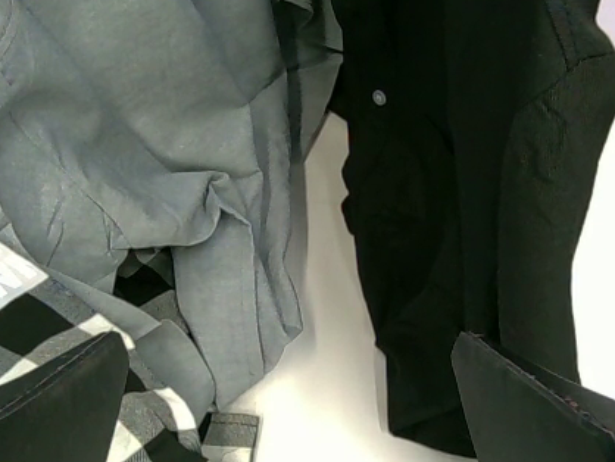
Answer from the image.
Of the spot at (x=446, y=395) and the spot at (x=486, y=237), which one is farther from the camera?
Answer:
spot at (x=446, y=395)
Of the spot at (x=265, y=64) and the spot at (x=606, y=22), which one is farther from the camera?
Answer:
spot at (x=606, y=22)
Of the spot at (x=425, y=362) and the spot at (x=80, y=64), which one is farther from the camera?
Answer:
spot at (x=425, y=362)
How far is the spot at (x=68, y=424) from me, looking through this camera in centimetres? Number only.
Answer:
10.8
Estimate the distance that separates the spot at (x=265, y=64) and the spot at (x=80, y=64). [centimetres] Number only.
Answer:
21.3
